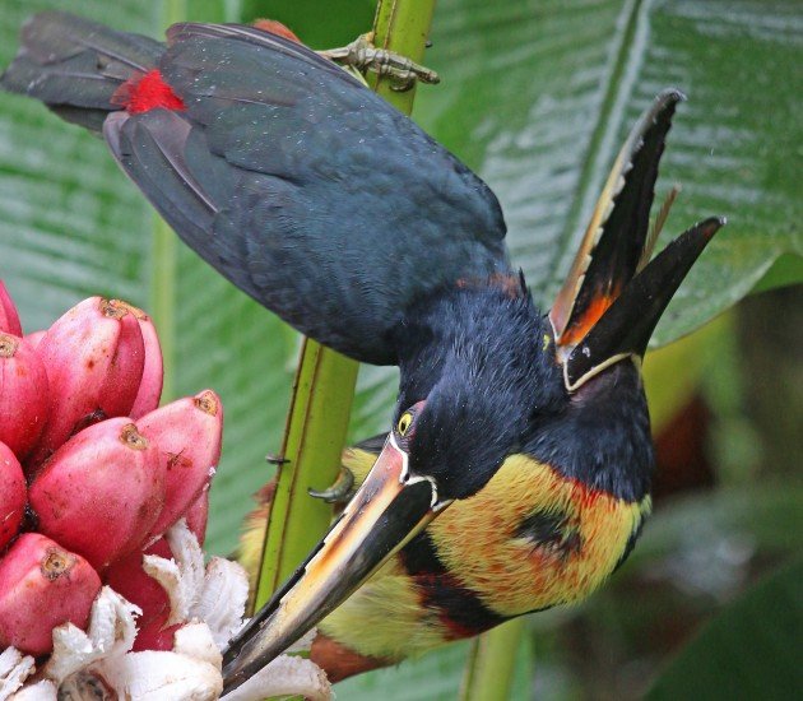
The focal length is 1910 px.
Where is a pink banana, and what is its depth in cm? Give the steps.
Position in the image: (89, 368)
Endpoints: (35, 467), (115, 302)
Size in the image = sqrt((115 - 35)^2 + (467 - 302)^2) = 183 px
True size ≈ 5.5 cm
Distance from the camera = focal length * true size / size in the image = 1910 * 5.5 / 183 = 57.4 cm
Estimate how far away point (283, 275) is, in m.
0.76
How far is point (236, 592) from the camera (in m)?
0.59
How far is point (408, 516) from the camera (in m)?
0.65
